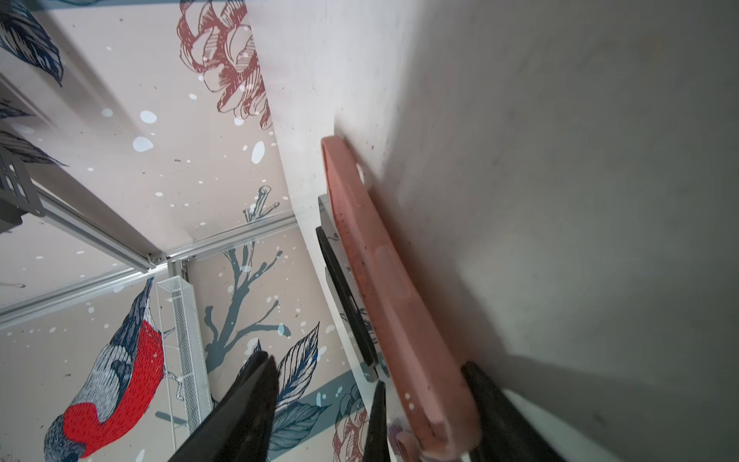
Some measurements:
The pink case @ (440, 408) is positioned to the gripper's right.
